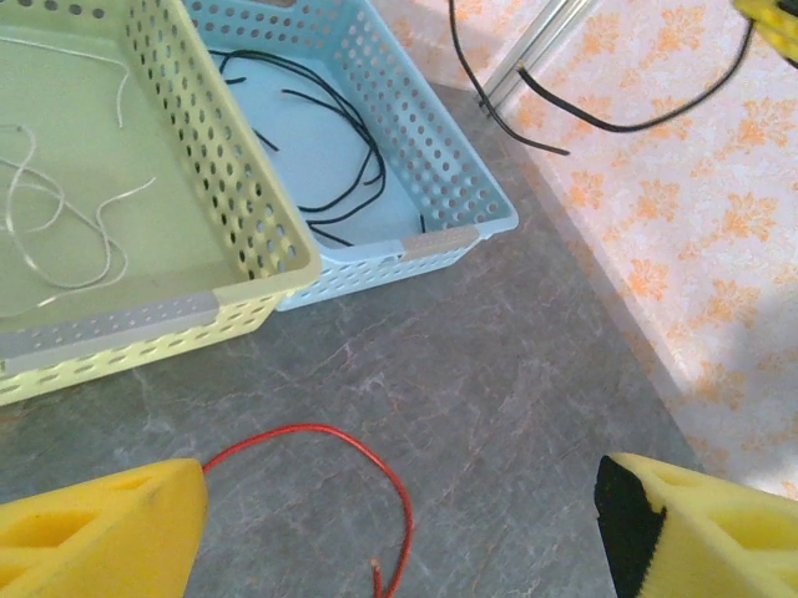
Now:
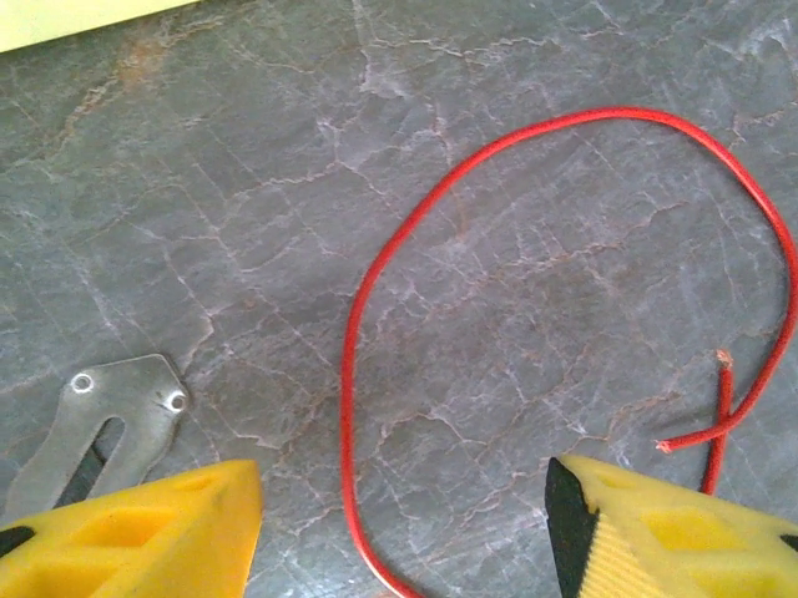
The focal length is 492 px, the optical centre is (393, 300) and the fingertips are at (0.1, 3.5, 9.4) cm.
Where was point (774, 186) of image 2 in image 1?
[389, 457]
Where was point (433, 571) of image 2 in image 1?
out of view
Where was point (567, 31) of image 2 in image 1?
[266, 387]
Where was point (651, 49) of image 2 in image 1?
[313, 392]
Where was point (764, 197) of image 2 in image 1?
[384, 464]
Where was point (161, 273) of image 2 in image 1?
out of view
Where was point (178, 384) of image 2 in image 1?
out of view
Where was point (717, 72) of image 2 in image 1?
[350, 401]
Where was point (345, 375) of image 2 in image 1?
out of view
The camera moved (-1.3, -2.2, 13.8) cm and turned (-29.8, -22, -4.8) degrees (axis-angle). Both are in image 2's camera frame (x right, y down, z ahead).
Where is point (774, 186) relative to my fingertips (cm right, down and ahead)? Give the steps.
In image 1: (389, 457)
Lens distortion: small
With the camera's turn undone = (389, 457) rotated by (29.8, 22, 4.8) degrees = (586, 201)
Shift in x = 586 - 774 = -188 px
Pixels from centre = 586 - 393 = 193 px
Depth = (focal length * move right - pixels from centre * move ahead) / shift = (492 * (-1.3) - 193 * 13.8) / (-188) = (-639.6 - 2663.4) / (-188) = -3303 / (-188) = 17.6 cm
Right of the camera ≈ 13.8 cm
Down from the camera ≈ -4.1 cm
From the fingertips = (right, down, depth) - fingertips = (13.8, -4.1, 17.6) - (0.1, 3.5, 9.4) = (13.7, -7.6, 8.2) cm
Is that point where the fingertips would close? no
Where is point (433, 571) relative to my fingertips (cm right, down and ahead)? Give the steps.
In image 1: out of view, so can't triangulate
Depth by eye ≈ 14.5 cm
Right of the camera = (x - centre x) * depth / focal length = (433 - 393) * 14.5 / 492 = 1.2 cm
Down from the camera = (y - centre y) * depth / focal length = (571 - 300) * 14.5 / 492 = 8.0 cm
From the fingertips = (right, down, depth) - fingertips = (1.2, 8.0, 14.5) - (0.1, 3.5, 9.4) = (1.1, 4.5, 5.1) cm
Is that point where the fingertips would close? no
